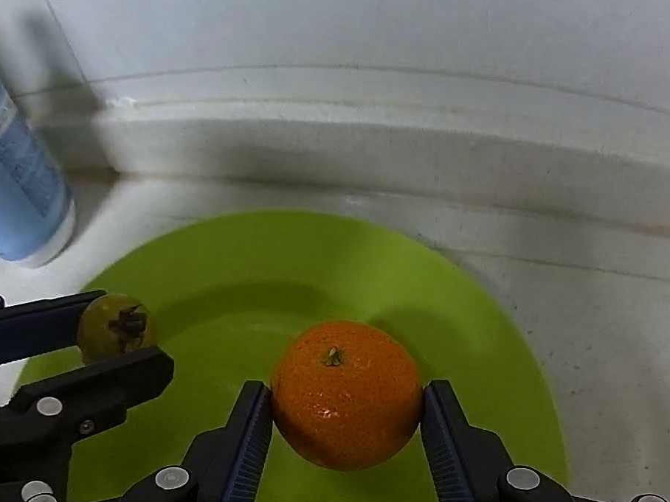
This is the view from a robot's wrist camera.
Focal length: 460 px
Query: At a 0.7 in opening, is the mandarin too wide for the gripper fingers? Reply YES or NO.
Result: YES
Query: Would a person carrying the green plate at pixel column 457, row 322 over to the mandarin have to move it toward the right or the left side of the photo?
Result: Left
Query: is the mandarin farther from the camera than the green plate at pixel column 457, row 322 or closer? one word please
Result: Closer
